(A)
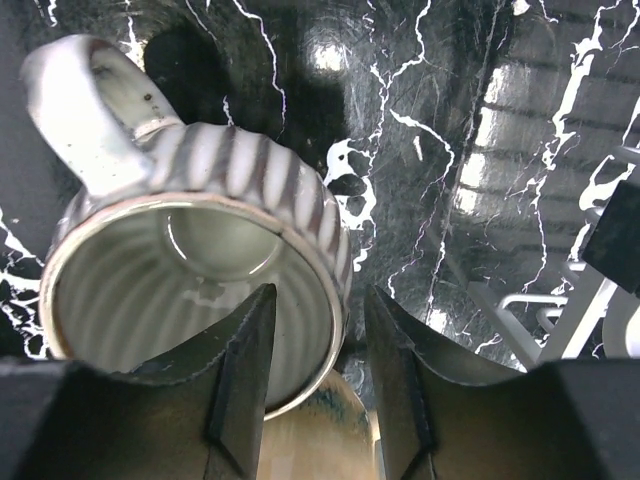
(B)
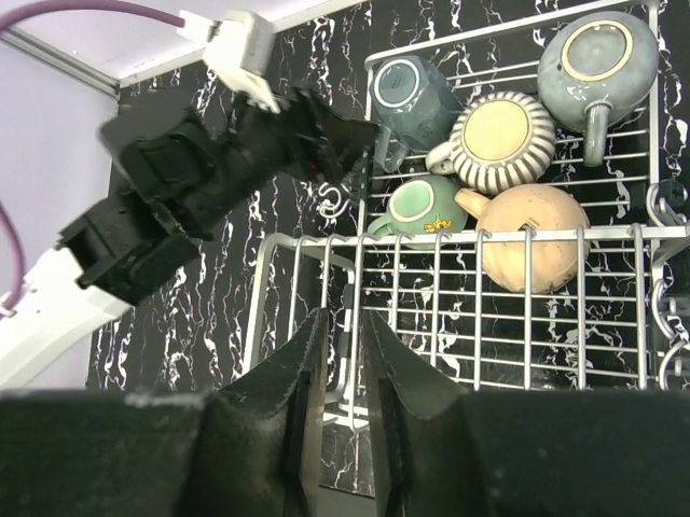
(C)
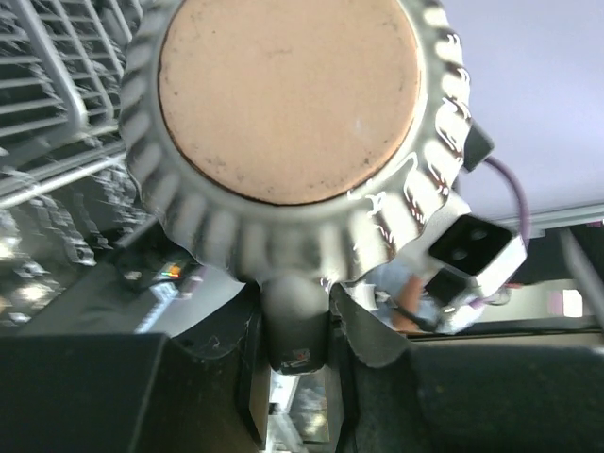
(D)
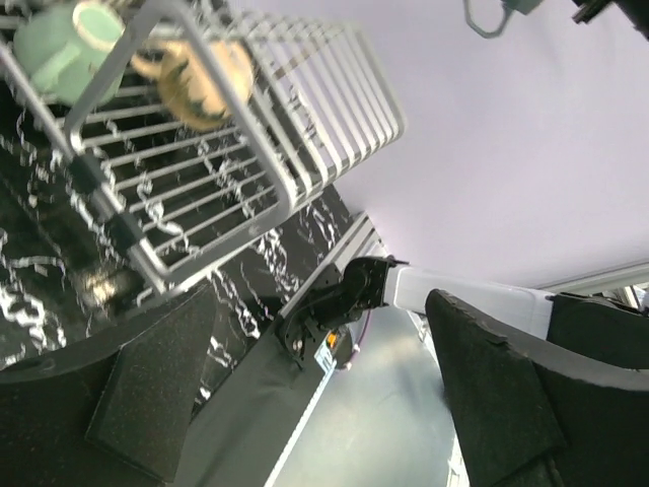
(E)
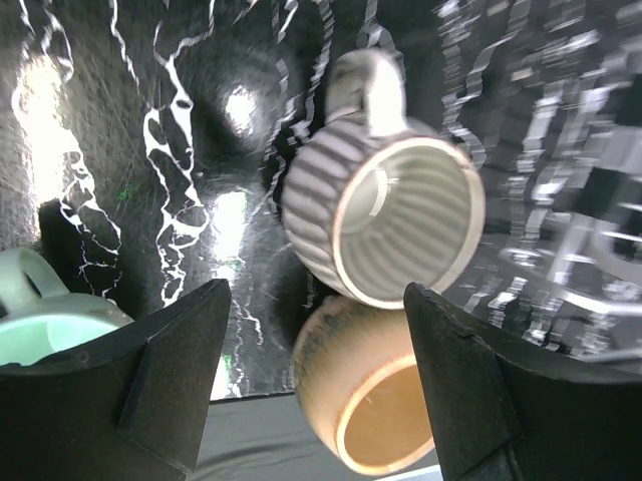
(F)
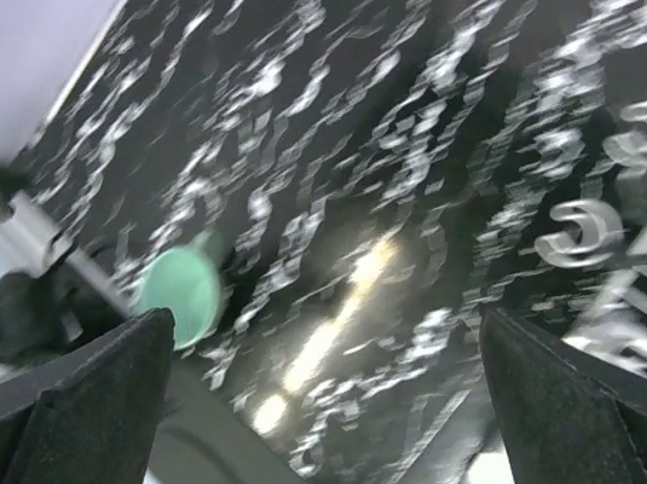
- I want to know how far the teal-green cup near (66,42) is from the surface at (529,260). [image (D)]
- about 0.789 m
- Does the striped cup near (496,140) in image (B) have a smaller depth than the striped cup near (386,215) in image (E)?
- no
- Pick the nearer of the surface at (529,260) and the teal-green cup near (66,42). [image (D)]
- the teal-green cup near (66,42)
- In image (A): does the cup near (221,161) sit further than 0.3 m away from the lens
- no
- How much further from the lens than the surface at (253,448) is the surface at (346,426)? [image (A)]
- about 0.067 m
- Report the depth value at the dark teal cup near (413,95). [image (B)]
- about 0.404 m
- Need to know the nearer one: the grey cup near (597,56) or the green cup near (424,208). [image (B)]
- the grey cup
